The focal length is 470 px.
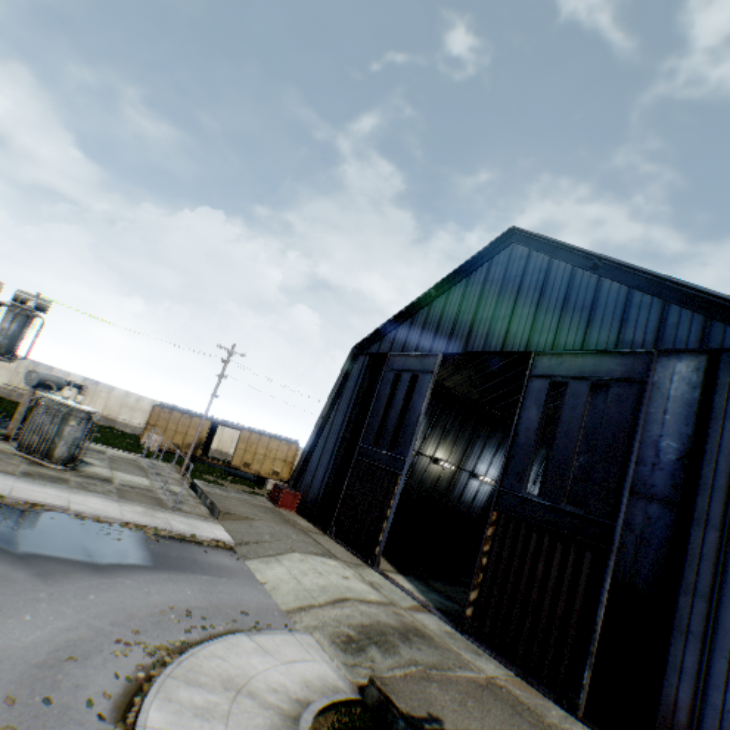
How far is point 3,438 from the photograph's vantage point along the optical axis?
2407cm

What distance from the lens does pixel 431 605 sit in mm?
18842

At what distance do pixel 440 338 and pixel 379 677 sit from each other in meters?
16.1

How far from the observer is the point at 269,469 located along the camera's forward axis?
40343 millimetres

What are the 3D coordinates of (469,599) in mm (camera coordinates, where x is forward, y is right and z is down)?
(16940, 3707, 8248)

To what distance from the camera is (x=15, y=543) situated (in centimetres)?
1319

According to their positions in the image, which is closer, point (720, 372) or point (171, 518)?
point (720, 372)

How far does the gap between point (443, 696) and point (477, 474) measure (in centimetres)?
2795

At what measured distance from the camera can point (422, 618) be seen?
54.9 feet

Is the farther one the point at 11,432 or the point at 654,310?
the point at 11,432

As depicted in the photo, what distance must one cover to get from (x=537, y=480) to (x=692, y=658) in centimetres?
3125

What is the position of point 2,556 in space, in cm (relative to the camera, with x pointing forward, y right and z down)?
(1216, -919, 484)

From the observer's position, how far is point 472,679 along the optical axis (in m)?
12.9

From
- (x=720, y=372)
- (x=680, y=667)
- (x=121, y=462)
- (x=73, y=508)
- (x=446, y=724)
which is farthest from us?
(x=121, y=462)

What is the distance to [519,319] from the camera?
20.2 meters

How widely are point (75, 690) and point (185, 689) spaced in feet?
5.97

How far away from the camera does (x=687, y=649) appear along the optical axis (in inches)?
457

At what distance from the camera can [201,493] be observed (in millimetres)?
26118

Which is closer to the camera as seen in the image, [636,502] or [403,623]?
[636,502]

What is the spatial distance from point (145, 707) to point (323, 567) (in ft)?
36.8

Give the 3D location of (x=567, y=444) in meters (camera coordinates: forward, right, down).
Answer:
(16.01, 6.83, 2.66)

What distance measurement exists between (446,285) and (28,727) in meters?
22.9

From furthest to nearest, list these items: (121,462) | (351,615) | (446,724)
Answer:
(121,462) → (351,615) → (446,724)
